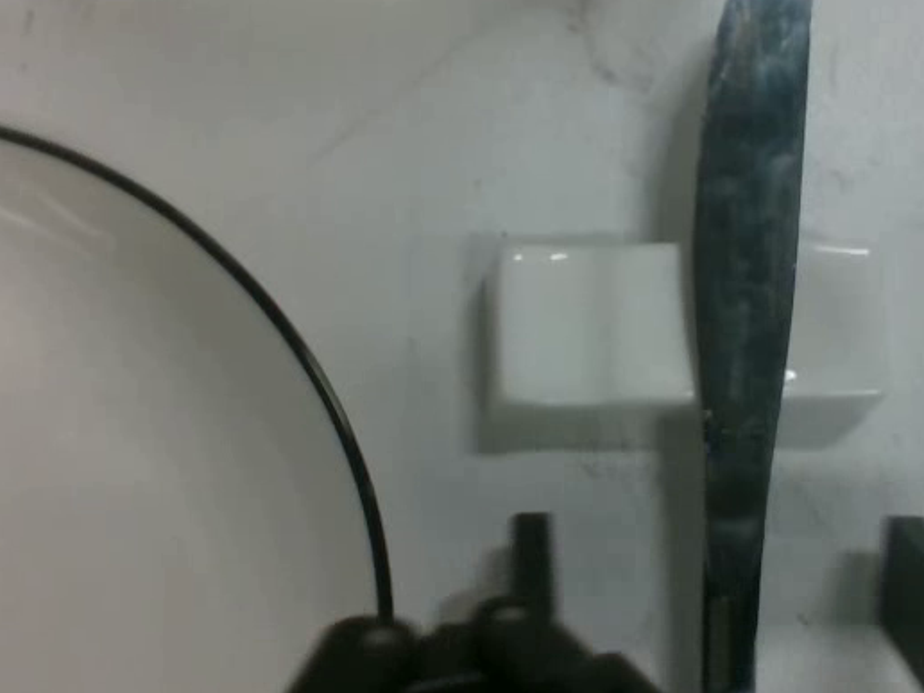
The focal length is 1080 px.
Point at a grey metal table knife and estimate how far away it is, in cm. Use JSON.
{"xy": [756, 97], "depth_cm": 18.9}
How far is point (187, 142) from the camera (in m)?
0.210
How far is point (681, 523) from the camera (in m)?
0.199
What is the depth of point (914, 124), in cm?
21.5
